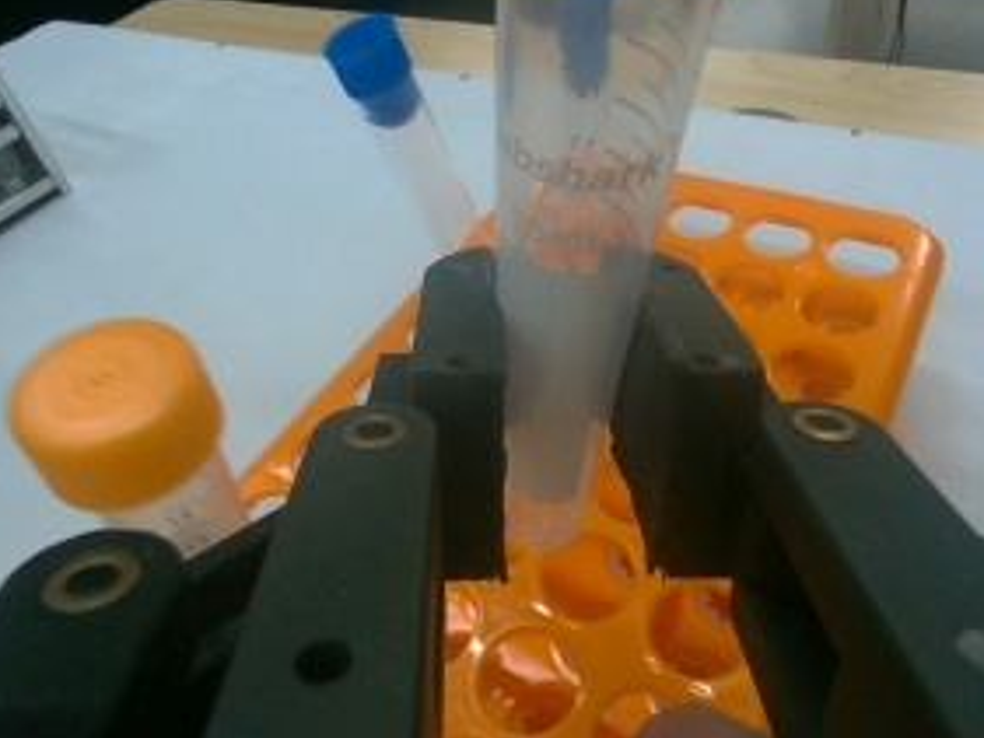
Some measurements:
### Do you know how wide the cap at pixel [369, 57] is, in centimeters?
1.5 centimeters.

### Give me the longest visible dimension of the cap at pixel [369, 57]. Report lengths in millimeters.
22 millimeters.

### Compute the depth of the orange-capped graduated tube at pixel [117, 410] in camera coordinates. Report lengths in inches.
3.2 inches.

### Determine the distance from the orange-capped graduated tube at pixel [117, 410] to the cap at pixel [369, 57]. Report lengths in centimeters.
9.7 centimeters.

